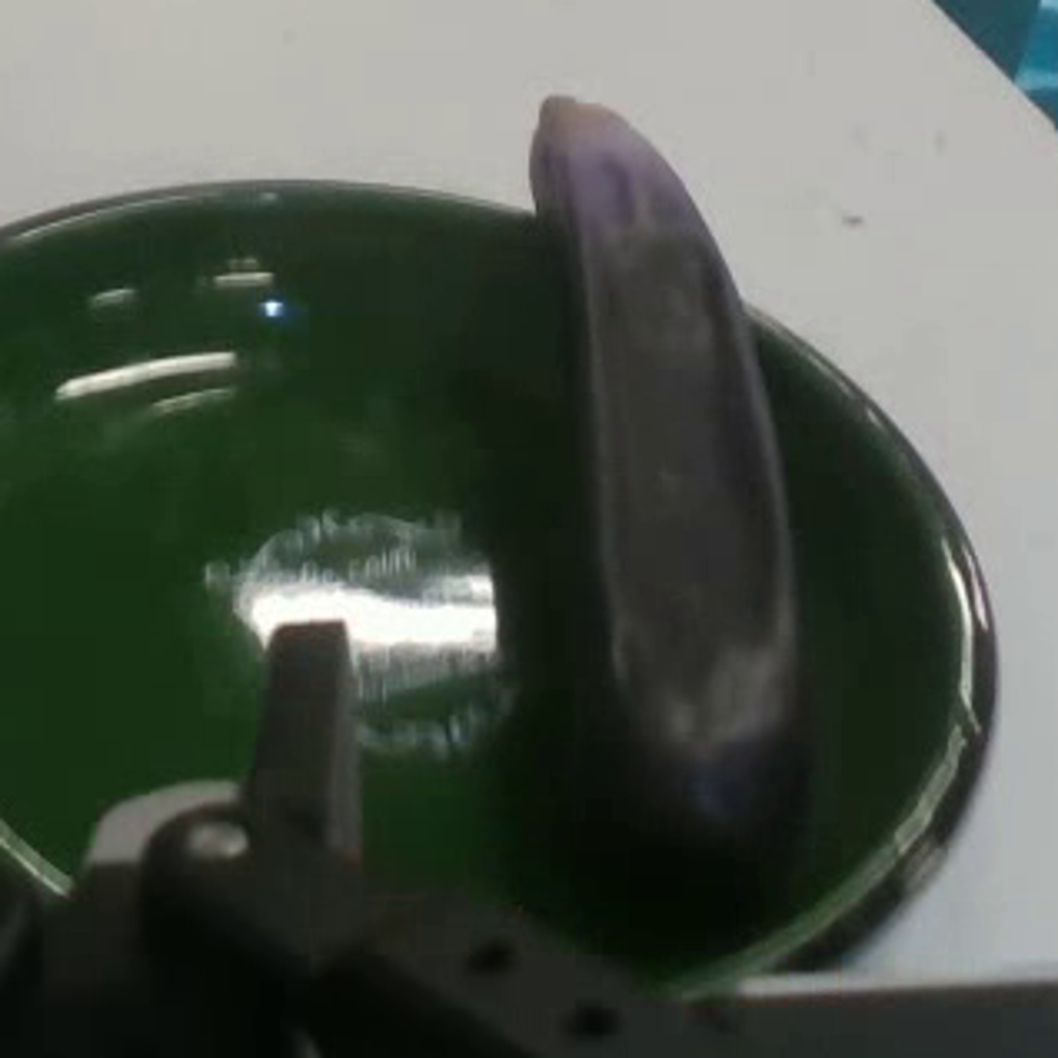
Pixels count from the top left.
> What's the camera's distance to the green plate at <18, 547>? (in meters) Leave out the unit.
0.377
> how wide would u say the eggplant at <670, 487> is
(in meters) Leave out the unit.
0.036
> What depth would a depth sensor at the camera report for the eggplant at <670, 487>? (in meters) Leave out the unit.
0.353
